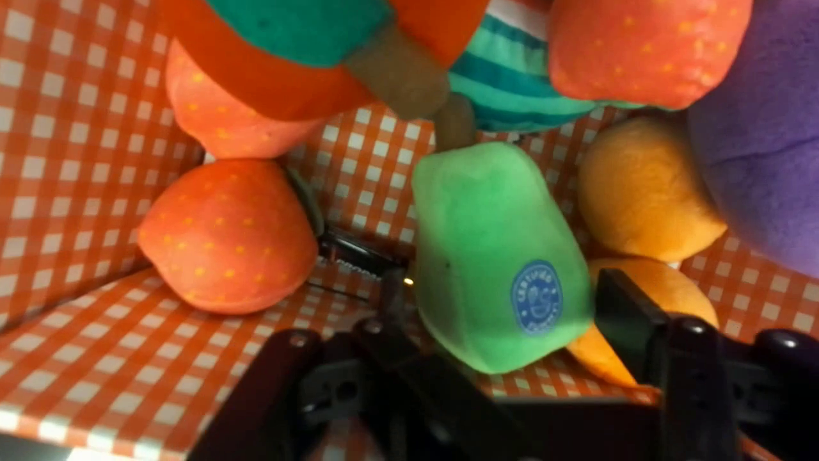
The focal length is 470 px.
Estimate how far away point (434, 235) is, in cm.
15.5
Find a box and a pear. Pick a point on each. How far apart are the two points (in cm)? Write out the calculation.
Box: at (64, 210), depth ≈ 12.9 cm
Pear: at (490, 225), depth ≈ 14.7 cm
Difference across the image ≈ 12.0 cm
Depth difference = 14.7 − 12.9 = 1.8 cm
Distance = √(difference across the image² + depth difference²) = √(12.0² + 1.8²) = 12.1 cm
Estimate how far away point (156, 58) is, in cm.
14.5
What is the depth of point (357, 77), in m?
0.096
